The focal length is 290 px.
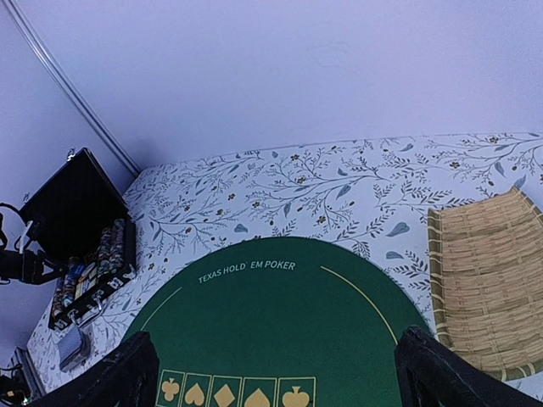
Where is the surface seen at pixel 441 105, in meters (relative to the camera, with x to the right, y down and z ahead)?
(0.264, -0.151, 0.383)

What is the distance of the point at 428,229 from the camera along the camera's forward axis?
28.7cm

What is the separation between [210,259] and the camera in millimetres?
461

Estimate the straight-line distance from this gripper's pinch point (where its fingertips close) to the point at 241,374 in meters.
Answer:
0.259

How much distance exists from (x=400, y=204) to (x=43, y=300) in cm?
93.9

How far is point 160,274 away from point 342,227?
0.335m

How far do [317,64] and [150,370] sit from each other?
456 millimetres

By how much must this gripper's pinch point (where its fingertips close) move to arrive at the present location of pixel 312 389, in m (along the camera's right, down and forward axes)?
(0.040, 0.142, 0.161)

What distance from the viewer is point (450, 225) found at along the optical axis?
0.931 ft

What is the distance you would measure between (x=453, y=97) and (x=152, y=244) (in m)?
0.628

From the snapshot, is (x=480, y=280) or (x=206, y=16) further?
(x=206, y=16)

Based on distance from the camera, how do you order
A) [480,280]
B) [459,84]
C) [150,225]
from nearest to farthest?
1. [480,280]
2. [459,84]
3. [150,225]

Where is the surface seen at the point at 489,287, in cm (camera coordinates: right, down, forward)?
(22.4, 8.9, 23.3)

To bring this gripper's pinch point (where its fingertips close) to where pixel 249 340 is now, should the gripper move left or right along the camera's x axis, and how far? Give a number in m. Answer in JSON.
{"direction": "left", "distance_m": 0.031}

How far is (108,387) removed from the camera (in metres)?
0.062

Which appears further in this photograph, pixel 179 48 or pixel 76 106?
pixel 76 106

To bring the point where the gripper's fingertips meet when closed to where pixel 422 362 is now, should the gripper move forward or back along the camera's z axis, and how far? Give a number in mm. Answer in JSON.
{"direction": "back", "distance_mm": 18}

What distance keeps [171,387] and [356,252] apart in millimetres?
307

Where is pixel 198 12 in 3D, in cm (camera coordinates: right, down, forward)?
(-13.1, -33.2, 41.9)

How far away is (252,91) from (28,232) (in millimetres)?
533

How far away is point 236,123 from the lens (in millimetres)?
603

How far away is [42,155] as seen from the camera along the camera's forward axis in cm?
67.1

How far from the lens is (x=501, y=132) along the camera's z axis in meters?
0.358

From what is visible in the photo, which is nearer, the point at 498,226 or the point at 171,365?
the point at 498,226

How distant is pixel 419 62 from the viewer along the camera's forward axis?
34.9 cm

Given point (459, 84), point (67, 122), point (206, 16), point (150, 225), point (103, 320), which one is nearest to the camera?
point (459, 84)

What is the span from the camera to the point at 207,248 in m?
0.487
